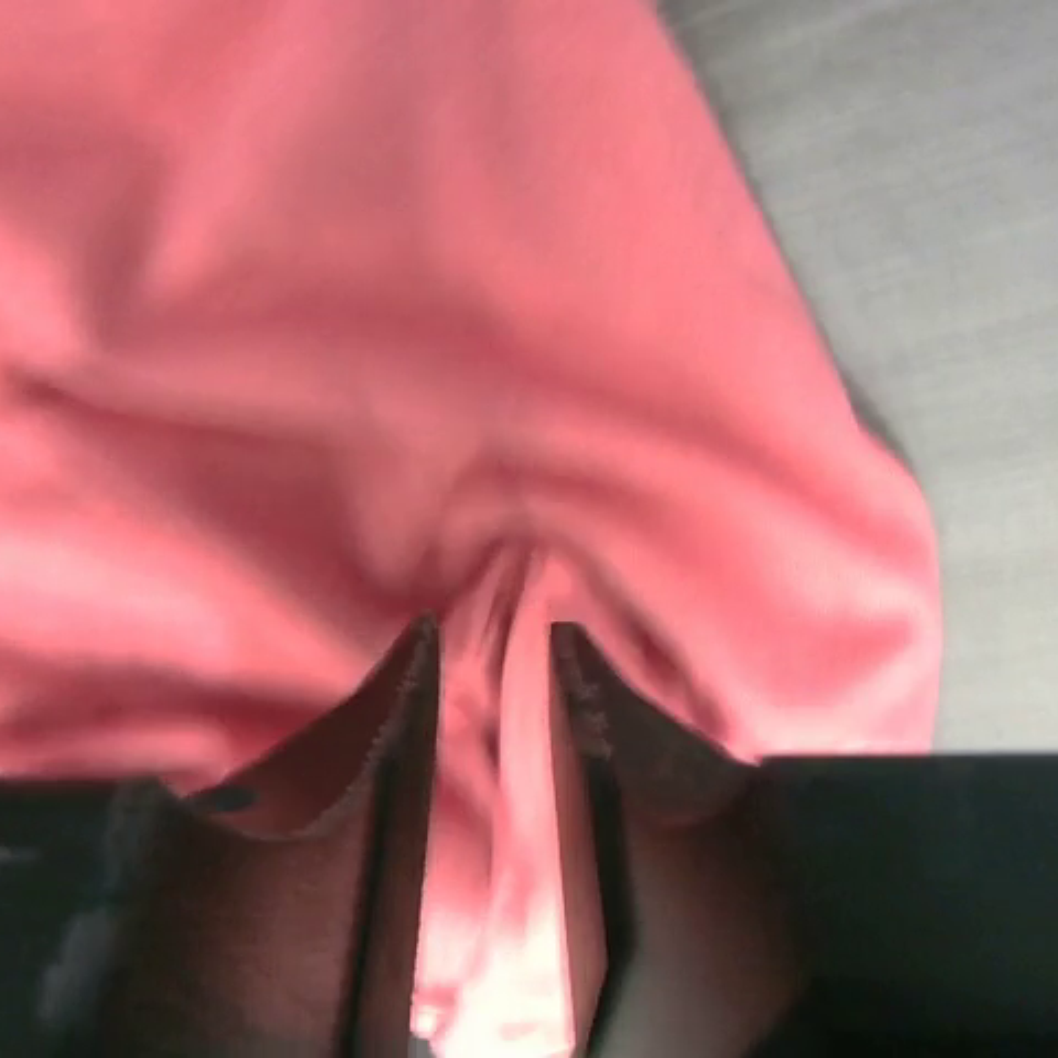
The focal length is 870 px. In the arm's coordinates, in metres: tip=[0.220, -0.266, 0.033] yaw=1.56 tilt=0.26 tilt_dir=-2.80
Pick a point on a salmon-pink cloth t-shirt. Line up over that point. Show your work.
Salmon-pink cloth t-shirt: at (254, 331)
Spot straight below the gripper: (504, 596)
Error right in the image ≈ -0.040 m
Error up in the image ≈ 0.050 m
Image right, in the arm's axes = (cos(yaw), sin(yaw)) = (cos(1.56), sin(1.56)) = (0.011, 1.000)
Image up, in the arm's axes = (-sin(yaw), cos(yaw)) = (-1.000, 0.011)
Move = error right × image right + error up × image up = -0.040 × (0.011, 1.000) + 0.050 × (-1.000, 0.011) = (-0.050, -0.039) m
New position = tip + move = (0.220, -0.266) + (-0.050, -0.039) = (0.170, -0.305) m
Distance to move = √((-0.050)² + (-0.039)²) = 0.063 m
Lined up already (within 0.02 m)? 0.063 ≥ 0.02, so no
